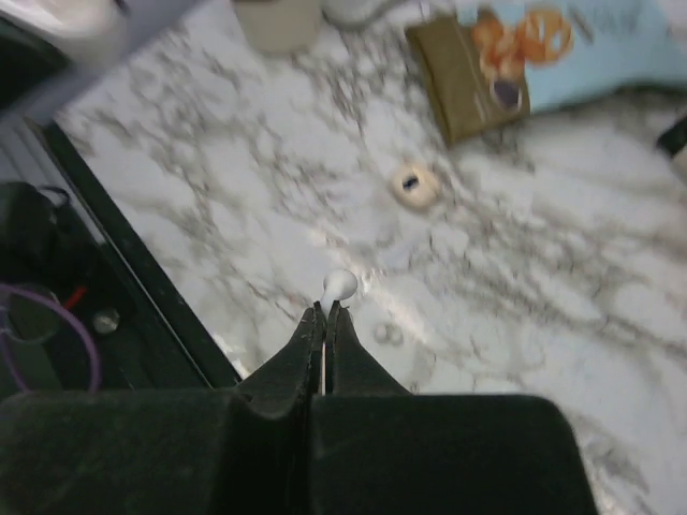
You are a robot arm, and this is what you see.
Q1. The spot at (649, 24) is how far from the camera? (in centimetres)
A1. I'd say 47.0 cm.

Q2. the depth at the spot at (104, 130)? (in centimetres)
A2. I'd estimate 58.9 cm.

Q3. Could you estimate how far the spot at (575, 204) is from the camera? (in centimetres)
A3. About 43.7 cm from the camera.

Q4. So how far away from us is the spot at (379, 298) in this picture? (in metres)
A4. About 0.437 m from the camera.

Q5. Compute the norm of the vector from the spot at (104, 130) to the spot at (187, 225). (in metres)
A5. About 0.220 m apart.

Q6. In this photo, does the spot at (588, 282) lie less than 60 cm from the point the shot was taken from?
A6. yes

